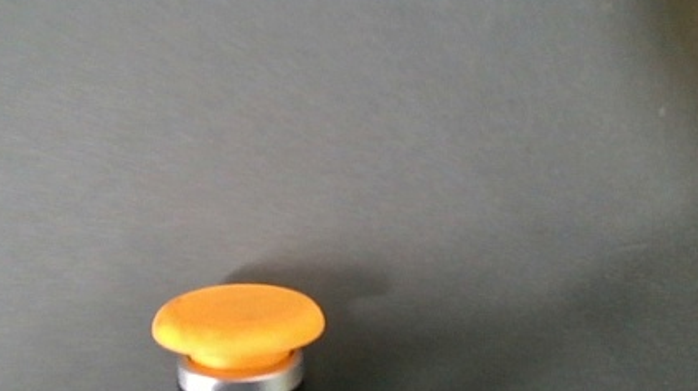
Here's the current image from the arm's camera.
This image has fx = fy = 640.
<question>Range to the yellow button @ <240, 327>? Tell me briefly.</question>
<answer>Somewhere near 13.8 centimetres.</answer>
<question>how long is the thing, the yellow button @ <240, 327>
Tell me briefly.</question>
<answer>3.8 centimetres or so.</answer>
